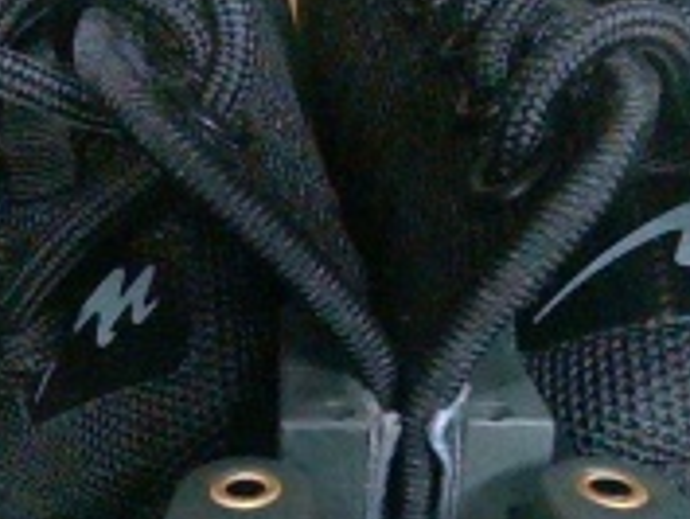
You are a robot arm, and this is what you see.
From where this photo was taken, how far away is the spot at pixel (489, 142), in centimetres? 9.2 cm
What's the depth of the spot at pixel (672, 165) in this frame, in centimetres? 9.6 cm
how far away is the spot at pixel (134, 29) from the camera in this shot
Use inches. 3.7 in
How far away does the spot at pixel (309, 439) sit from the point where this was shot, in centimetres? 7.8 cm
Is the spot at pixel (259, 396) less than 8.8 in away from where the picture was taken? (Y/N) Y
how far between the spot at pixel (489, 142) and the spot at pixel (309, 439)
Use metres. 0.037 m
